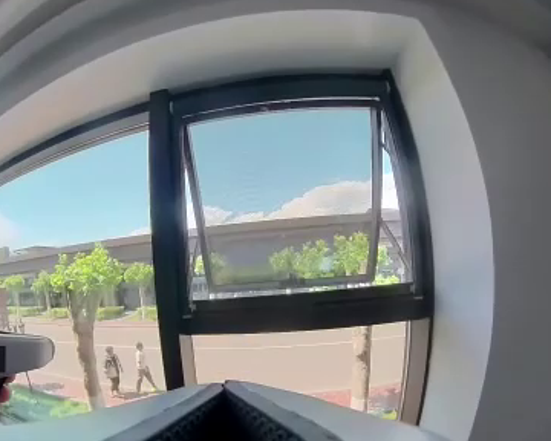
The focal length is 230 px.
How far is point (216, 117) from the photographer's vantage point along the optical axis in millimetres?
867

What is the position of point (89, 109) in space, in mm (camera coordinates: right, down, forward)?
(-737, -509, 765)

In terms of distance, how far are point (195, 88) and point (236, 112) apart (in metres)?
0.198

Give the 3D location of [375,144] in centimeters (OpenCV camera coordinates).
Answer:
(41.3, -31.7, 95.7)

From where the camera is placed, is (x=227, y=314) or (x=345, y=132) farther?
(x=345, y=132)

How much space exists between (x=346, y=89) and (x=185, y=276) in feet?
2.940

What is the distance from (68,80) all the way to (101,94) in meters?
0.144

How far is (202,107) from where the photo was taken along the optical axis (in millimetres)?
829

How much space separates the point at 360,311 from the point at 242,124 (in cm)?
82.5

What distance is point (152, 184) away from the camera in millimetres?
741

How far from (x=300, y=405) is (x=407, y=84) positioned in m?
1.016

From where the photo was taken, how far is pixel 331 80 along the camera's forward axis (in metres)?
0.862

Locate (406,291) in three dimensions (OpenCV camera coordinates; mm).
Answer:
(466, 228, 759)

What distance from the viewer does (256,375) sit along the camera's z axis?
2.460 feet

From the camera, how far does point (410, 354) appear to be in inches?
29.75

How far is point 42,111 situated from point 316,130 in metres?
1.121

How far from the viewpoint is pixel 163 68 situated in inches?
28.14

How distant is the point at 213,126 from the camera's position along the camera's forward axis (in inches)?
36.63

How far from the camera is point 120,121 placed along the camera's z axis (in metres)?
0.846
